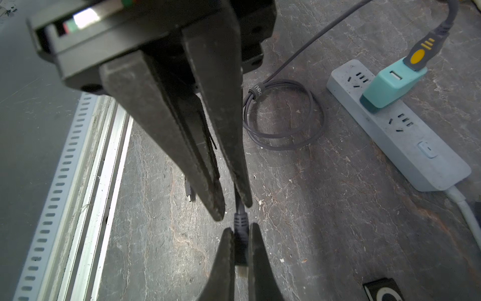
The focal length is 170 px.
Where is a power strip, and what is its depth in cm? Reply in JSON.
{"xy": [425, 159], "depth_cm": 18.4}
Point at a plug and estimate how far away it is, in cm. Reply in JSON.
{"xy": [396, 78], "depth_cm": 17.1}
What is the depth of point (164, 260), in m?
0.217
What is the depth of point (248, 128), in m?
0.257
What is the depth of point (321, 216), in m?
0.206
